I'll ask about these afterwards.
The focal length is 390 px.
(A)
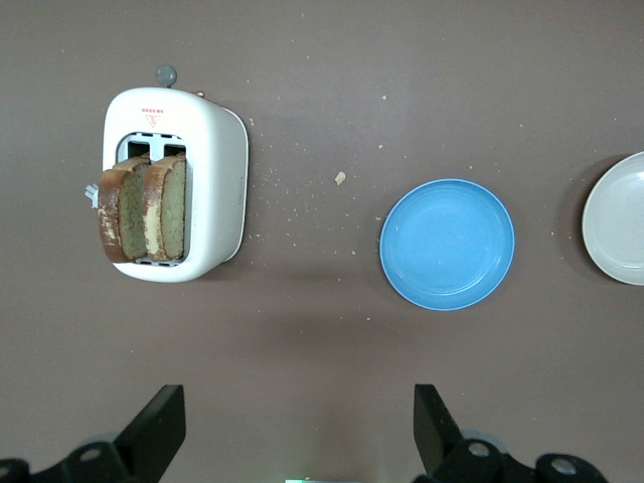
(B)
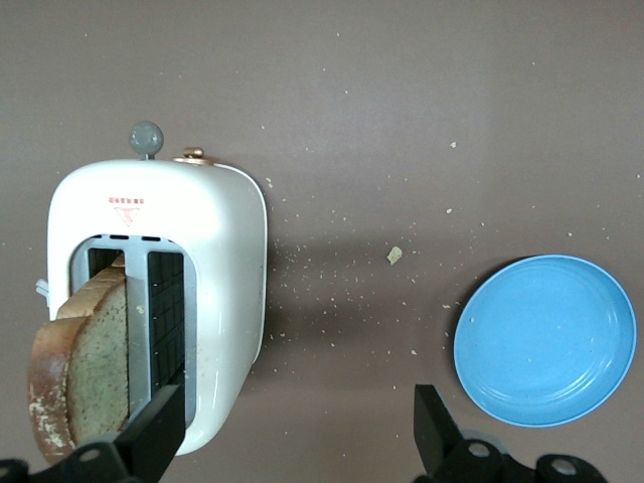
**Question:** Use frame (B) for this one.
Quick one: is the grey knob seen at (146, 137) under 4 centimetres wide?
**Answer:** Yep

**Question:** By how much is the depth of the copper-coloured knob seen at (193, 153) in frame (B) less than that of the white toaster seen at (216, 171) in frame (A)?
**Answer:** 8.8 centimetres

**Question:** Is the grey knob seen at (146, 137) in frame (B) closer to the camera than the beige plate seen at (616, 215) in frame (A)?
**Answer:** Yep

